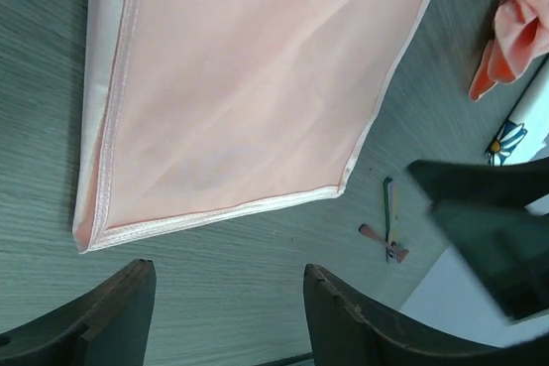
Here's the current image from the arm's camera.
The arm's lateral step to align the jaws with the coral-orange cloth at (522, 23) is 264 mm right.
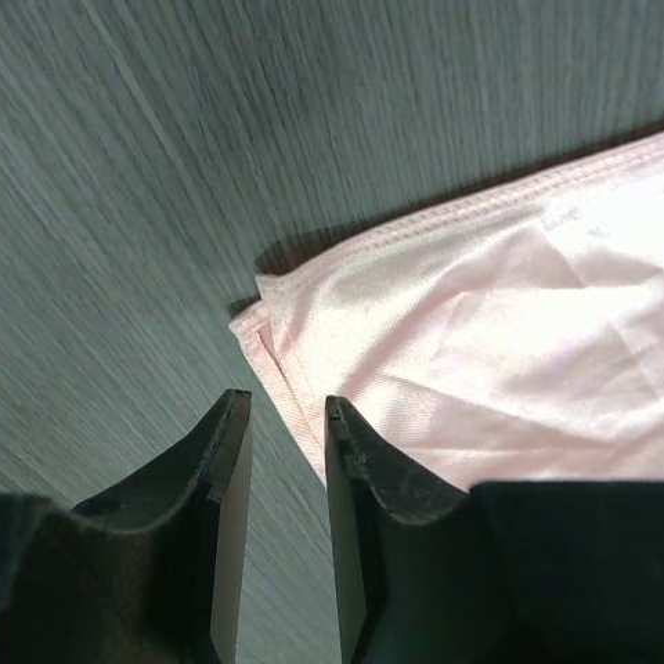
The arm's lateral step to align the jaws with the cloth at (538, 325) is 93 mm right.
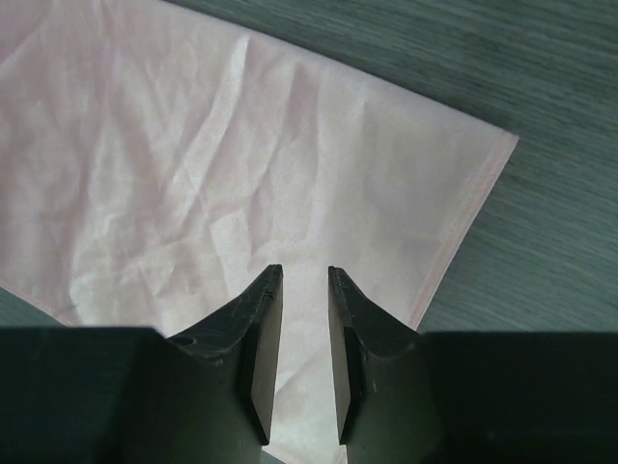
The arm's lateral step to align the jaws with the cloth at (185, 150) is 71 mm left.
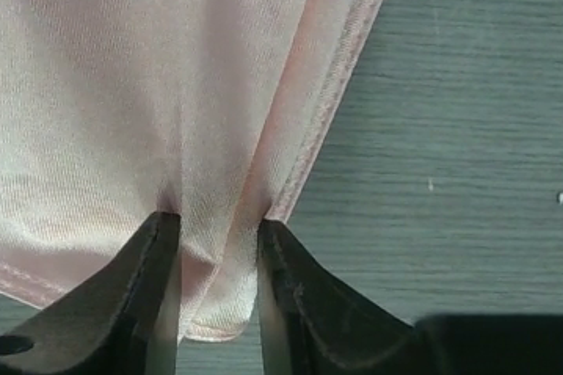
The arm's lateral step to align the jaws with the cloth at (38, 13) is 36 mm left.
